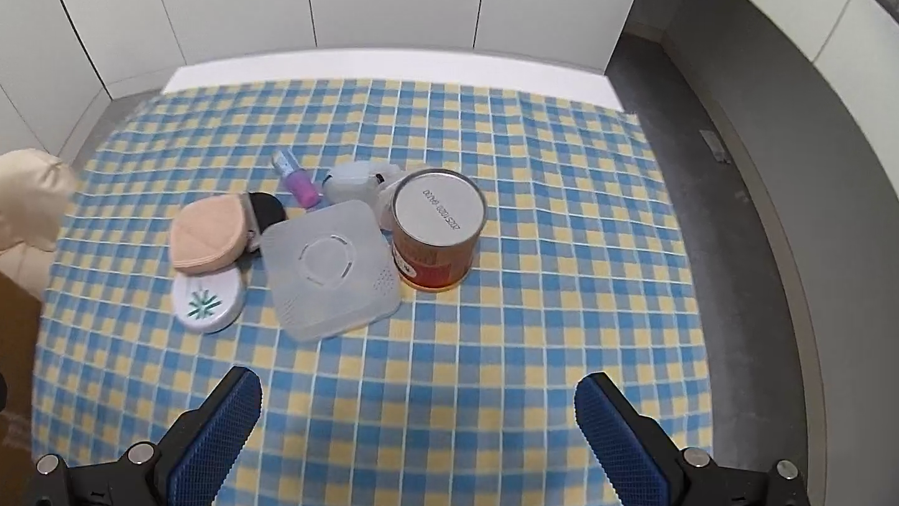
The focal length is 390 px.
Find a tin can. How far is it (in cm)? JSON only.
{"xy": [439, 209], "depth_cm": 21.9}
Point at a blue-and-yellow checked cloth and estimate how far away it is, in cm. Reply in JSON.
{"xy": [418, 451], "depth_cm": 21.2}
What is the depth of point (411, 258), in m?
0.23
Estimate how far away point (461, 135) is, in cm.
32.6
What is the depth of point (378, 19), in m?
0.93
